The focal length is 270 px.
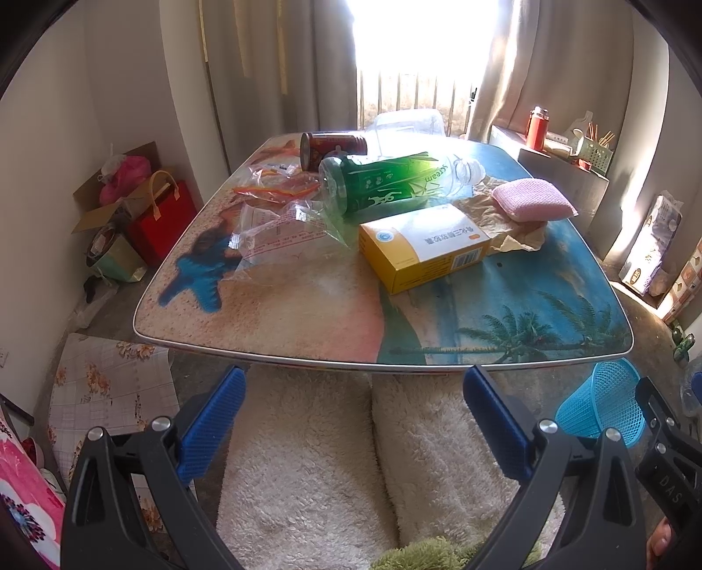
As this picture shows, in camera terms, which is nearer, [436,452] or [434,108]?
[436,452]

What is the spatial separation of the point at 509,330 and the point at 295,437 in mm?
207

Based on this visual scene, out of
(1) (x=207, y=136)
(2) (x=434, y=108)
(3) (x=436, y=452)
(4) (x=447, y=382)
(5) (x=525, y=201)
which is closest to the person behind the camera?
(3) (x=436, y=452)

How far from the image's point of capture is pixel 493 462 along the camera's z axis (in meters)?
0.150

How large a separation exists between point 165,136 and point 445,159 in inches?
48.09

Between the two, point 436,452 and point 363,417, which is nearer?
point 436,452

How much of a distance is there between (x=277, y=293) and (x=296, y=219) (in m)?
0.079

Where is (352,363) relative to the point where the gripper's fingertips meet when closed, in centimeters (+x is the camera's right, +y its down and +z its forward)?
(0.1, 1.7, 7.1)

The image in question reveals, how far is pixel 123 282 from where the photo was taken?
3.161 feet

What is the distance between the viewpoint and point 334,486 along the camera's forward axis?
0.572 feet

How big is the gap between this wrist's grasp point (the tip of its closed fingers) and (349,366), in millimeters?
72

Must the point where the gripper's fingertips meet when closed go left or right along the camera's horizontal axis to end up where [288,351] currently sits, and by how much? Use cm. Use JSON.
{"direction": "left", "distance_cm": 5.1}

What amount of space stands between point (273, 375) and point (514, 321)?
0.228m

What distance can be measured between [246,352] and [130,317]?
1.030m

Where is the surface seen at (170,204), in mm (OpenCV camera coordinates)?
(-801, -403, 944)

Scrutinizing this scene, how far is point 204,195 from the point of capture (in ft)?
3.642

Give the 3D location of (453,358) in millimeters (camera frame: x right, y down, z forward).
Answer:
(81, 49, 199)

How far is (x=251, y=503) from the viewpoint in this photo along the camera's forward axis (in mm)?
154

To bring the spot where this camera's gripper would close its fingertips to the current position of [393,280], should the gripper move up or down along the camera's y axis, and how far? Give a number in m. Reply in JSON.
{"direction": "up", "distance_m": 0.048}

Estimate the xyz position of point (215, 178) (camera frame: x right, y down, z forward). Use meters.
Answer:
(-0.699, -0.603, 1.162)

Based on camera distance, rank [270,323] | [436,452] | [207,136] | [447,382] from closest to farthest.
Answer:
[436,452], [447,382], [270,323], [207,136]

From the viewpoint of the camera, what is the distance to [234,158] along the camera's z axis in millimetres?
1201

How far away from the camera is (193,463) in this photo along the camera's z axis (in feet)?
0.196

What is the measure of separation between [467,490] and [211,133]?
1.507 meters

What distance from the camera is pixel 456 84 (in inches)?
60.00

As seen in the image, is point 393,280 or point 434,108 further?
point 434,108

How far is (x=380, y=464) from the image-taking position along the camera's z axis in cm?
19.4
